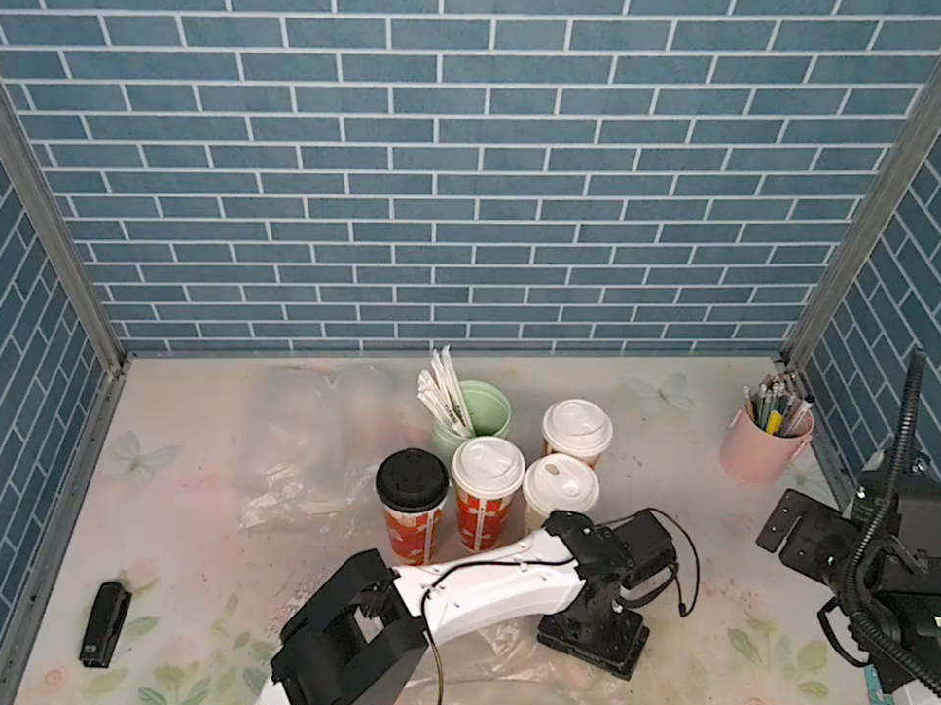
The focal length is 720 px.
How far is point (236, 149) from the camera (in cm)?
97.3
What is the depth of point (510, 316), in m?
1.22
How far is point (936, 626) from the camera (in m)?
0.50
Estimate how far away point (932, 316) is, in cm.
94.4
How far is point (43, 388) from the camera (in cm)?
105.8
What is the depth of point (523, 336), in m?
1.25
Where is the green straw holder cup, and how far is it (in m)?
(488, 405), 1.005 m
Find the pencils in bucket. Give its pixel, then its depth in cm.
(782, 405), 96.5 cm
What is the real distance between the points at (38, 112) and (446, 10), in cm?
54.4
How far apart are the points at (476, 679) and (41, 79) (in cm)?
92.0
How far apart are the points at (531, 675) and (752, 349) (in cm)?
74.7
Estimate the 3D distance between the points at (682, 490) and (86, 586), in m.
0.85
